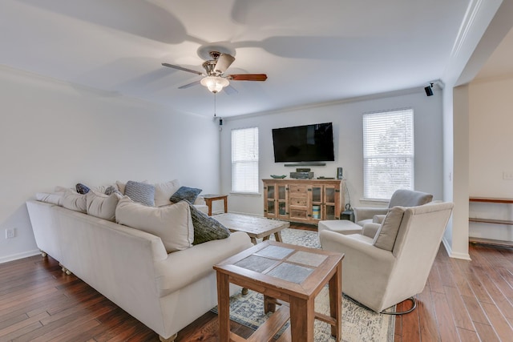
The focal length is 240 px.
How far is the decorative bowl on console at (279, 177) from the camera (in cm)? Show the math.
Opposite edges: (270, 176), (286, 177)
Actual size ≈ 34.2 cm
Apparent size = √((286 − 270)² + (177 − 176)²) = 16 px
Distance = focal length × actual size ÷ apparent size = 240 × 34.2 ÷ 16 = 513.0 cm
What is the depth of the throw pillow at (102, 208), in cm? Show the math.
Opposite edges: (86, 195), (117, 204)
Actual size ≈ 28.0 cm
Apparent size = √((117 − 86)² + (204 − 195)²) = 32 px
Distance = focal length × actual size ÷ apparent size = 240 × 28.0 ÷ 32 = 210.0 cm
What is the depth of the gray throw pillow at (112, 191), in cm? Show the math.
Opposite edges: (104, 192), (123, 195)
Actual size ≈ 30.4 cm
Apparent size = √((123 − 104)² + (195 − 192)²) = 19 px
Distance = focal length × actual size ÷ apparent size = 240 × 30.4 ÷ 19 = 384.0 cm
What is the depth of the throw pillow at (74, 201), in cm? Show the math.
Opposite edges: (60, 199), (86, 207)
Actual size ≈ 27.3 cm
Apparent size = √((86 − 60)² + (207 − 199)²) = 27 px
Distance = focal length × actual size ÷ apparent size = 240 × 27.3 ÷ 27 = 242.7 cm
